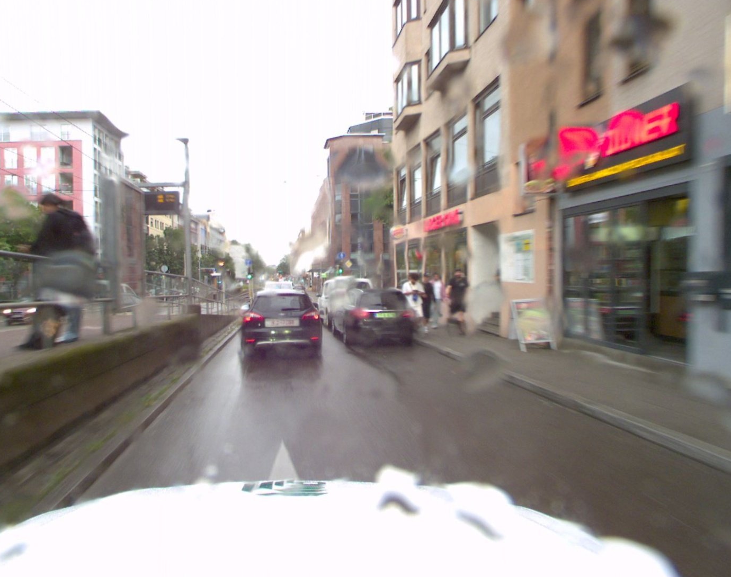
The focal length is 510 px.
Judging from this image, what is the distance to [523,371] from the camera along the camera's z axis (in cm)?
860

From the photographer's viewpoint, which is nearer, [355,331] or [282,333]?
[282,333]

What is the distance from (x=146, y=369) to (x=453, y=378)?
4.95 m

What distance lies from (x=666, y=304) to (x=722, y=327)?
129 inches

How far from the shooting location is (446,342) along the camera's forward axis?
1301 cm

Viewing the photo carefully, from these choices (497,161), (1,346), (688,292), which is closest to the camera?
(1,346)

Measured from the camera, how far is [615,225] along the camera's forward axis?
9396 mm

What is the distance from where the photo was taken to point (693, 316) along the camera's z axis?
772cm

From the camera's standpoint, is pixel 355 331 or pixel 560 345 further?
pixel 355 331

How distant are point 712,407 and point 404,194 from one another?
1945 cm

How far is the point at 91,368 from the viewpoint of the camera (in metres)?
5.01

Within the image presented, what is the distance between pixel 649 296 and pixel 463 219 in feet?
21.3

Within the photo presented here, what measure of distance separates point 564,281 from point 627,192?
92.4 inches

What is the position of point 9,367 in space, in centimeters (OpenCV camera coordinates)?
(-272, 59, 352)

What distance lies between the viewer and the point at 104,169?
6.35 m

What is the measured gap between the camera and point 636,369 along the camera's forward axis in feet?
27.7

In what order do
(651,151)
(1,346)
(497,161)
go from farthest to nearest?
(497,161)
(651,151)
(1,346)

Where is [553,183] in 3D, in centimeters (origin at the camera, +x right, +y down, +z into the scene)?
(348, -198, 1063)

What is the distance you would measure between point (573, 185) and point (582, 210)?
484 mm

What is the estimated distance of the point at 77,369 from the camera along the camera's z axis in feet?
15.3

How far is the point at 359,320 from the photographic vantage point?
1288 centimetres

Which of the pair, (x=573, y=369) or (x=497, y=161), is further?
(x=497, y=161)

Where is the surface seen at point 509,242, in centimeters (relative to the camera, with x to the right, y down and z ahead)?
(331, -109, 1318)
